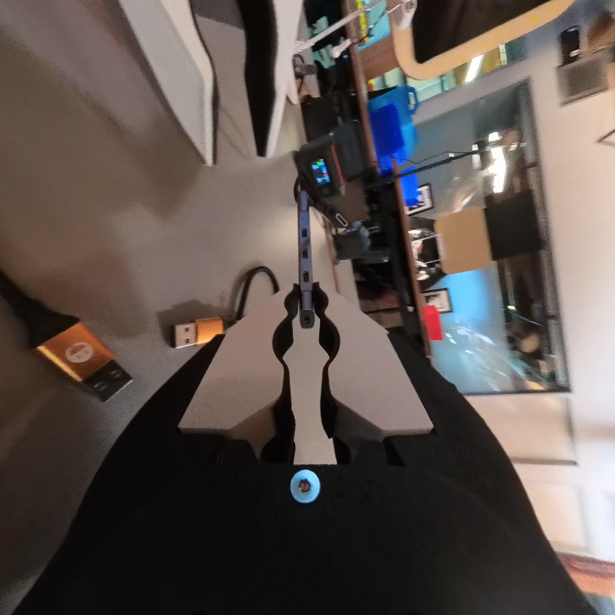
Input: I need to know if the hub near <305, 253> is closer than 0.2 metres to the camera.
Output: Yep
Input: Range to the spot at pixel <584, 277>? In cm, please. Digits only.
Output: 294.3
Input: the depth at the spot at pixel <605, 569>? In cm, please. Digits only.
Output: 222.9
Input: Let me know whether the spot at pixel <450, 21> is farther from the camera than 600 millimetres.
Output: Nope
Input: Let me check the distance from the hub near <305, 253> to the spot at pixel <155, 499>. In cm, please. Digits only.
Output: 12.4
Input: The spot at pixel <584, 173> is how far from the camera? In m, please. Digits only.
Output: 2.806
